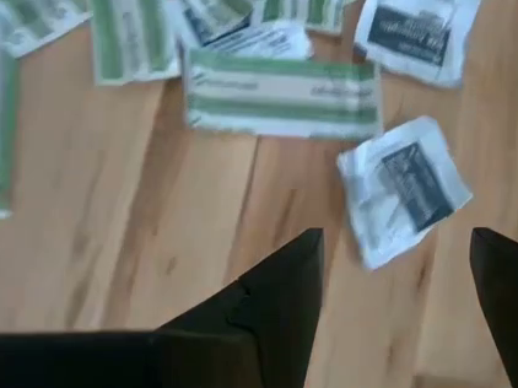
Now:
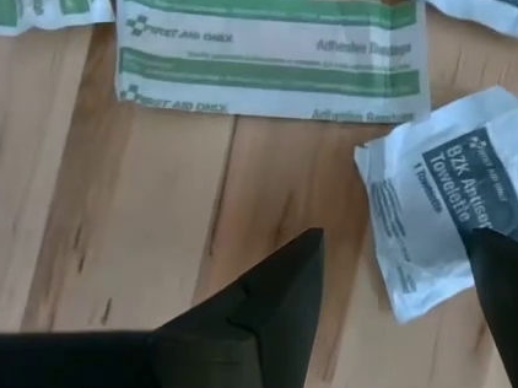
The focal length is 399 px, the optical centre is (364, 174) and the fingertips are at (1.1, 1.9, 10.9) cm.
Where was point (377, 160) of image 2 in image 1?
[351, 163]
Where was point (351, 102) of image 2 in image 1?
[334, 126]
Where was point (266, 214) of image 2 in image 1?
[278, 200]
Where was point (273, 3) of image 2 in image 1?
[284, 64]
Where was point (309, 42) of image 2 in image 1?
[307, 89]
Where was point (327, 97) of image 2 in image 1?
[318, 123]
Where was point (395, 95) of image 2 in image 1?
[362, 121]
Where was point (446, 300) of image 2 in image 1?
[400, 253]
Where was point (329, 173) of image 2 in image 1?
[319, 173]
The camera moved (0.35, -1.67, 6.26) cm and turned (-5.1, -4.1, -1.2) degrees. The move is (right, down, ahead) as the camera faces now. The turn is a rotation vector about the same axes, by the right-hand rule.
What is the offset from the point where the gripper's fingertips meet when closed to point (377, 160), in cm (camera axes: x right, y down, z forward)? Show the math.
Same point in image 1: (351, 163)
Lens distortion: small
Without the rotation = (351, 163) rotated by (5.1, 4.1, 1.2) degrees = (380, 127)
Parallax in y = 127 - 160 = -33 px
Pixels from centre = 127 - 174 = -47 px
Depth = (focal length * move down - pixels from centre * move ahead) / parallax = (399 * (-1.67) - (-47) * 6.26) / (-33) = (-666.33 - (-294.22)) / (-33) = -372.11 / (-33) = 11.3 cm
Right of the camera = (x - centre x) * depth / focal length = (377 - 364) * 11.3 / 399 = 0.4 cm
Down from the camera = (y - centre y) * depth / focal length = (160 - 174) * 11.3 / 399 = -0.4 cm
From the fingertips = (right, down, depth) - fingertips = (0.4, -0.4, 11.3) - (1.1, 1.9, 10.9) = (-0.7, -2.3, 0.4) cm
Between the fingers? no
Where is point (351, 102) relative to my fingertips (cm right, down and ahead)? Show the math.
Same point in image 1: (334, 126)
Lens distortion: small
Without the rotation = (334, 126) rotated by (5.1, 4.1, 1.2) degrees = (364, 89)
Parallax in x = 364 - 351 = 13 px
Pixels from centre = 364 - 364 = 0 px
Depth = (focal length * move right - pixels from centre * move ahead) / parallax = (399 * 0.35 - 0 * 6.26) / 13 = (139.65 - 0) / 13 = 139.65 / 13 = 10.7 cm
Right of the camera = (x - centre x) * depth / focal length = (351 - 364) * 10.7 / 399 = -0.3 cm
Down from the camera = (y - centre y) * depth / focal length = (102 - 174) * 10.7 / 399 = -1.9 cm
From the fingertips = (right, down, depth) - fingertips = (-0.3, -1.9, 10.7) - (1.1, 1.9, 10.9) = (-1.4, -3.8, -0.2) cm
Between the fingers? no
